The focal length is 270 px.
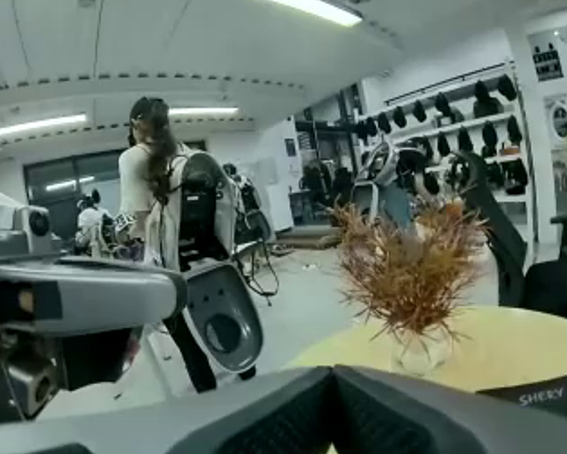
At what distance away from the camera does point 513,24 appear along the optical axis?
1874 mm

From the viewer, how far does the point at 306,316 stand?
7.647 feet

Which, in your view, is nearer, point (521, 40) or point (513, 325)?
point (513, 325)

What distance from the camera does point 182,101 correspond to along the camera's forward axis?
3821mm

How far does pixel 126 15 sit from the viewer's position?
1.935 m

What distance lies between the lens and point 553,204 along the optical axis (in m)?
1.997

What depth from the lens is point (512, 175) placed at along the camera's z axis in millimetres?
2041

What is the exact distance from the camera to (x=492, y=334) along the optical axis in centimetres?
35.7

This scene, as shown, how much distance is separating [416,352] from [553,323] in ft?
0.887

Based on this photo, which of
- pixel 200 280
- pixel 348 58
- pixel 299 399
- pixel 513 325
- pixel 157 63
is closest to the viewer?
pixel 299 399

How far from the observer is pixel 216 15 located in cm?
225.8

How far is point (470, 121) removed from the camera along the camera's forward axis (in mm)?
2237

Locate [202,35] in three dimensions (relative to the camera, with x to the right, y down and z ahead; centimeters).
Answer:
(-91.9, -201.8, 255.0)

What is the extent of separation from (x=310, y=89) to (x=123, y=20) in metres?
3.170

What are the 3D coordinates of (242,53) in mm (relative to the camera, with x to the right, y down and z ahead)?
(-568, -2138, 3070)

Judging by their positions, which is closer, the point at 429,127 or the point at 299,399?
the point at 299,399

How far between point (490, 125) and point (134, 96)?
13.936 ft

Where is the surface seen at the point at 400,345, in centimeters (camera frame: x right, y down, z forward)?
(16.7, 17.5, 35.3)

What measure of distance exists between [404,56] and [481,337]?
4.167m

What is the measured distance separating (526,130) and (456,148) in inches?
31.45

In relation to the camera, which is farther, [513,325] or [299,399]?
[513,325]

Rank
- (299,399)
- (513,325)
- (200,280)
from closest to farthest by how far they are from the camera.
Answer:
(299,399), (513,325), (200,280)

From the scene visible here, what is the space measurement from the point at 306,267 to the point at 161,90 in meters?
3.061
